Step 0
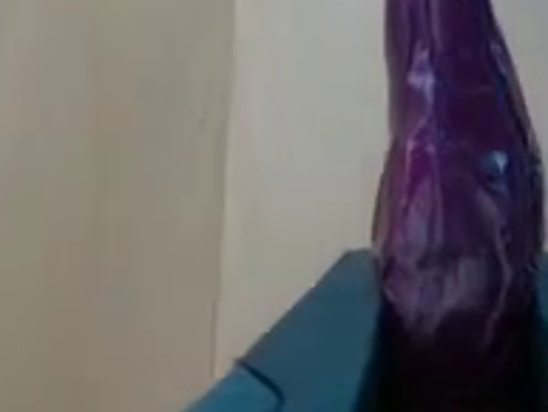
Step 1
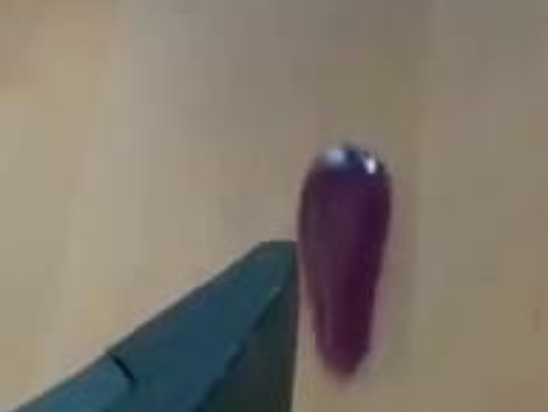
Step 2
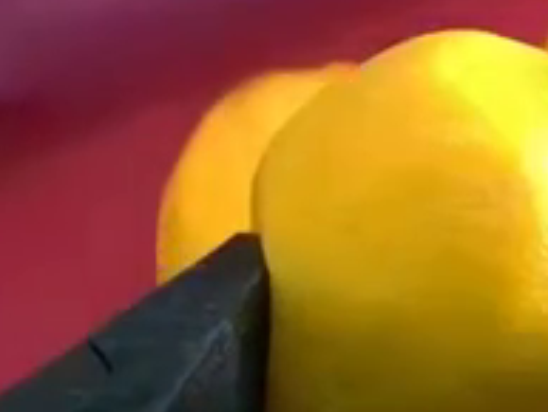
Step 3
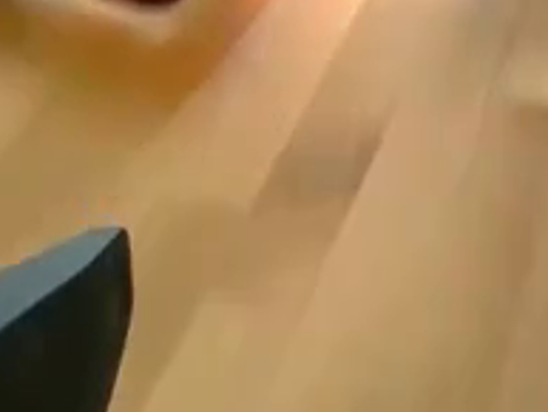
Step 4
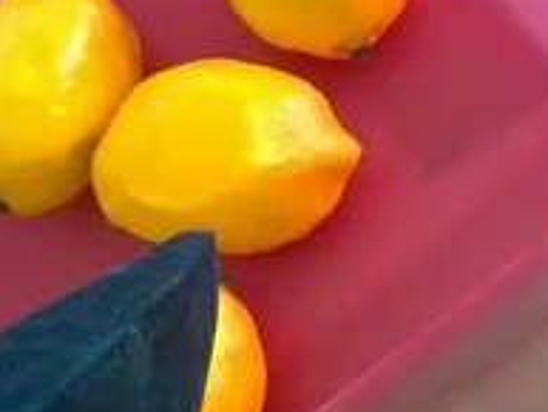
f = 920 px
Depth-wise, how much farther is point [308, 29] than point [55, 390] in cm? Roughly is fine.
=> about 16cm
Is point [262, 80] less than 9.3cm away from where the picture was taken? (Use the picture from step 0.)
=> no
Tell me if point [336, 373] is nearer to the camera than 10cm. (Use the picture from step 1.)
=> no
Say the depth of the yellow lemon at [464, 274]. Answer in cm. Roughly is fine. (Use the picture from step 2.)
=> about 9cm
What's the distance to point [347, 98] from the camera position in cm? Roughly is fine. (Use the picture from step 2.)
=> about 10cm
